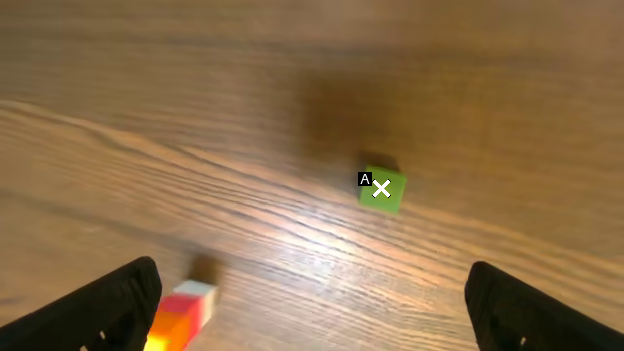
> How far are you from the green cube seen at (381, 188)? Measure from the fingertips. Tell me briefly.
The fingertips are 123 millimeters from the green cube seen at (381, 188).
